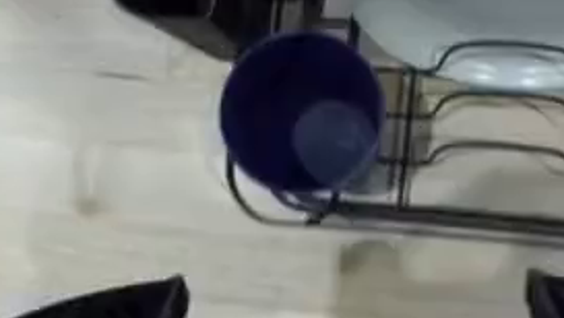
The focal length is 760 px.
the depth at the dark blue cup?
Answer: 44.4 cm.
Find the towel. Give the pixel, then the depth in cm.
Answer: Not found.
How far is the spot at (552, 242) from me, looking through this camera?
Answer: 43.4 cm.
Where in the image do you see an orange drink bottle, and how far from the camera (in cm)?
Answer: No orange drink bottle in this image.
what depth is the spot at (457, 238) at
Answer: 44.4 cm.
